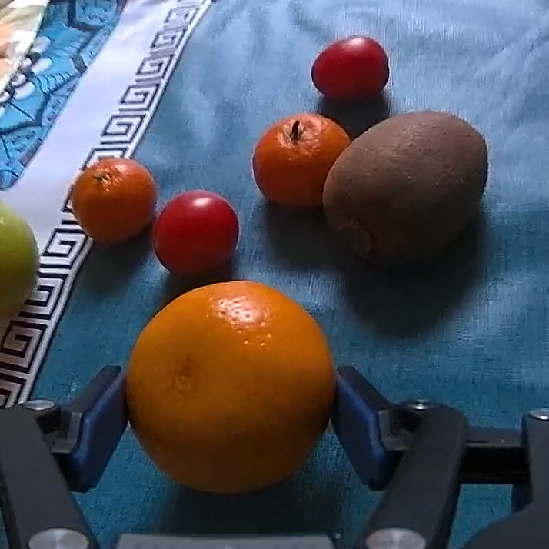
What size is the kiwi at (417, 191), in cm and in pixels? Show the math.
True size ≈ 4.7 cm
Opposite edges: (361, 135), (459, 233)
Apparent size = √((459 − 361)² + (233 − 135)²) = 139 px
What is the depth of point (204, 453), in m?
0.116
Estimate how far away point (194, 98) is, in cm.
28.8
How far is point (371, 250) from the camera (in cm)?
18.7
